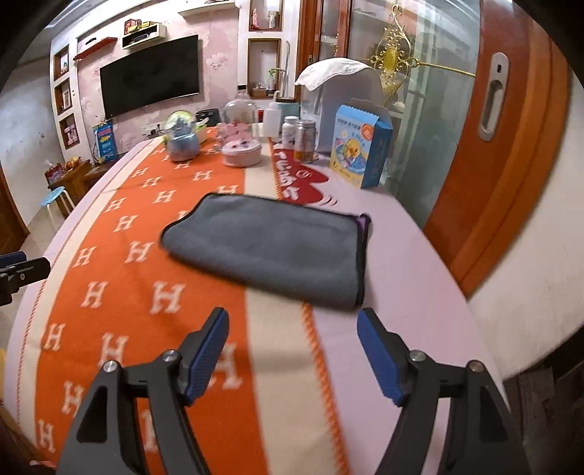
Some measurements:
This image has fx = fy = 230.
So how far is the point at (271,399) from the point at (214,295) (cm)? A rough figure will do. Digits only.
15

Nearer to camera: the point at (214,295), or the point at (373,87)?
point at (214,295)

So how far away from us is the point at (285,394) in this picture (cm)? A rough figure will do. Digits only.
19

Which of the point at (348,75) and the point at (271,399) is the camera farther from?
point at (348,75)

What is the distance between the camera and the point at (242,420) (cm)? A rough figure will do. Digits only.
17

